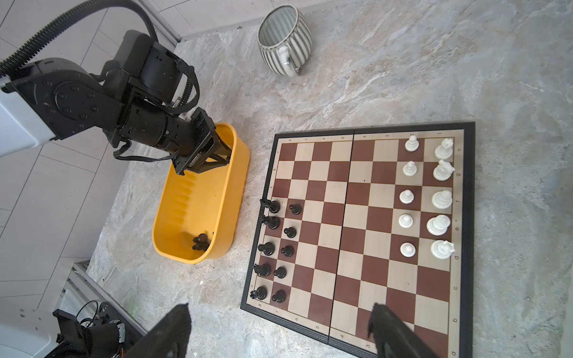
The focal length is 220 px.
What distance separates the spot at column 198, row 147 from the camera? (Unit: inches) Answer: It's roughly 14.4 in from the lens.
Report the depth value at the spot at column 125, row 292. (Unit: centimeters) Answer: 48.8 cm or so.
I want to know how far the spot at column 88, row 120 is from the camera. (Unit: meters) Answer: It's 0.251 m away.
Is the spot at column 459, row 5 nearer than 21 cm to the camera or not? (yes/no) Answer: no
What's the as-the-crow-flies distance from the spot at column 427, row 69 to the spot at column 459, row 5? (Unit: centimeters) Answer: Somewhere around 10.7 cm.
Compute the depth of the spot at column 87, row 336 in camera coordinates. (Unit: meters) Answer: It's 0.385 m away.
